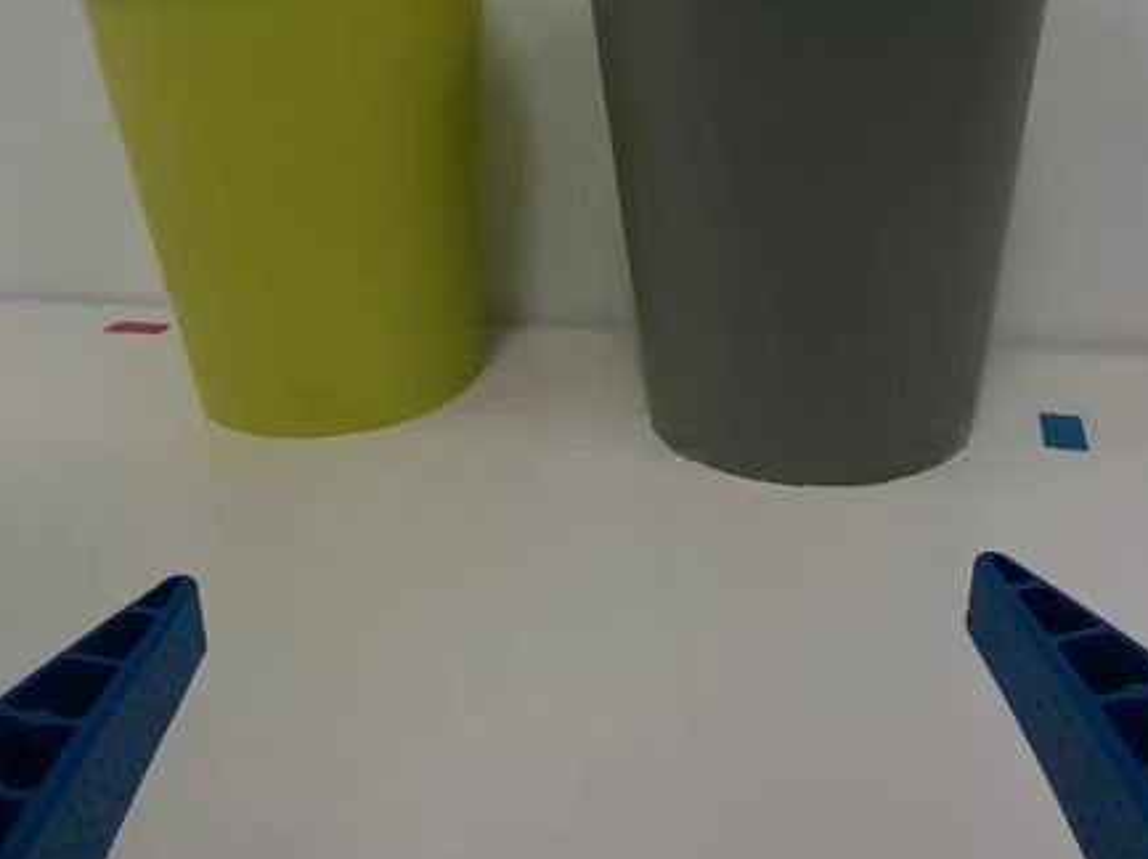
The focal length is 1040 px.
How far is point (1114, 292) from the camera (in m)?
0.573
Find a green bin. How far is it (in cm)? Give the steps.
Pixel: (300, 200)
Edge pixels: (141, 210), (480, 189)
Size in the image = √((480 − 141)² + (210 − 189)²) = 340 px
Actual size ≈ 16.7 cm
Depth = focal length × actual size / size in the image = 1040 × 16.7 / 340 = 51.1 cm
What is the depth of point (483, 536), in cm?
42.5
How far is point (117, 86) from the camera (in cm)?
47.2
